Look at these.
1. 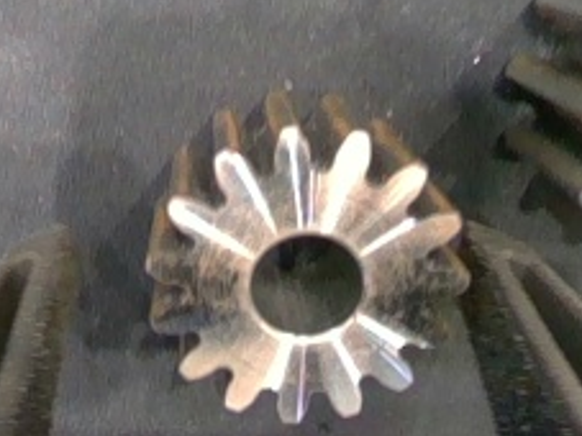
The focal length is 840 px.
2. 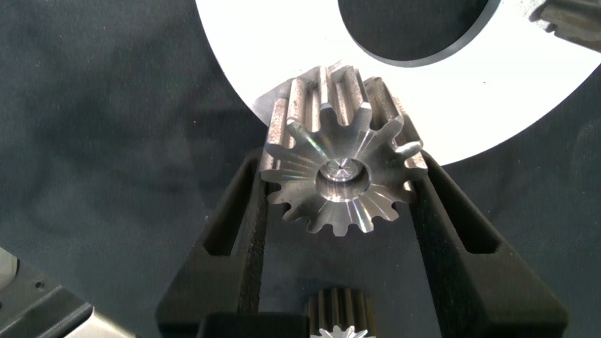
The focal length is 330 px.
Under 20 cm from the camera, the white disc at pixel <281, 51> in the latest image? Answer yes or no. Yes.
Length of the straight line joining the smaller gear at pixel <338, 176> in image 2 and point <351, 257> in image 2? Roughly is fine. Roughly 8 cm.
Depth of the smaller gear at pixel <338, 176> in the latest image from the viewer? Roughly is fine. Roughly 11 cm.
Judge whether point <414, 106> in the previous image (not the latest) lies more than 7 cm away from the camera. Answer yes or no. Yes.
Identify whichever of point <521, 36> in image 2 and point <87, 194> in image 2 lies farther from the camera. Point <87, 194> in image 2.
